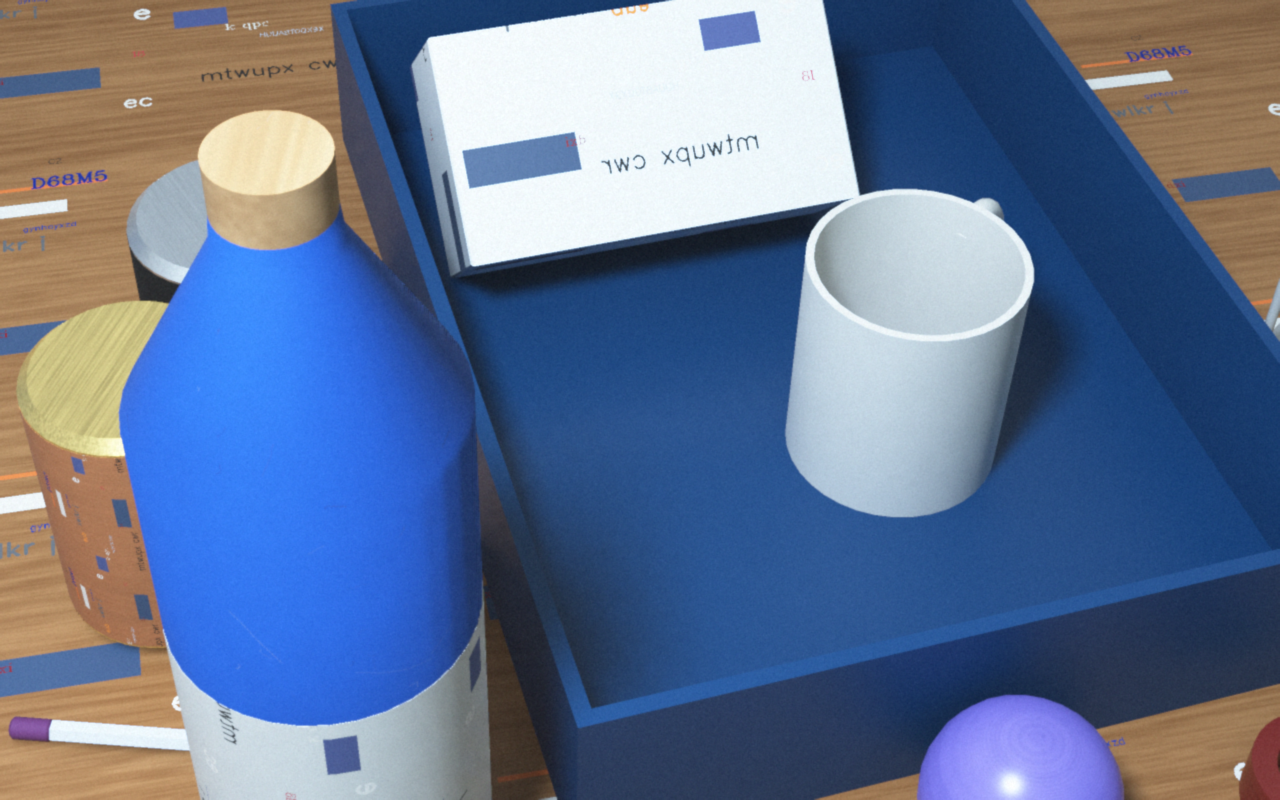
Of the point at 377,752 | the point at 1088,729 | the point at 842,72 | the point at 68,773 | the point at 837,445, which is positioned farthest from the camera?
the point at 842,72

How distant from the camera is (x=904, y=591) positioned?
770 millimetres

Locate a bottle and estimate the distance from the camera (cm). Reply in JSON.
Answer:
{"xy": [310, 497], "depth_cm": 47.9}

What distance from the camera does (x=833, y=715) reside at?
674mm

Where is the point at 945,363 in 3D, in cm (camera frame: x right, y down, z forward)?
(11.0, -1.3, 73.7)

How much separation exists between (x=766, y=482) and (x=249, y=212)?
0.39 m

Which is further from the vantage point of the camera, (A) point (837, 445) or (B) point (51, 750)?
(A) point (837, 445)

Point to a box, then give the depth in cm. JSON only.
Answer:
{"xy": [630, 128], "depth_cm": 84.0}

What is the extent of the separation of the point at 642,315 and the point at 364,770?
0.35 meters

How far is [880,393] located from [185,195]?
265 millimetres

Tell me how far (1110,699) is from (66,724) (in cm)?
36.5

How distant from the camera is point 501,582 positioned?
73.4 cm

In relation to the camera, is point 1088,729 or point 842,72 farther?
point 842,72

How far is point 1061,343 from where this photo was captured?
2.845 ft

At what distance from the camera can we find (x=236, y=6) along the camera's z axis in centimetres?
102.6

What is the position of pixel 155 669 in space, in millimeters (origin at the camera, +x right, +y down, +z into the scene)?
(-175, 97, 739)

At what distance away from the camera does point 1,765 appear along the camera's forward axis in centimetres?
70.8

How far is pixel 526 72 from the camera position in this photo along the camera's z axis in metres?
0.83

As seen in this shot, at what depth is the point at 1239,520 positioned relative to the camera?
0.80 meters
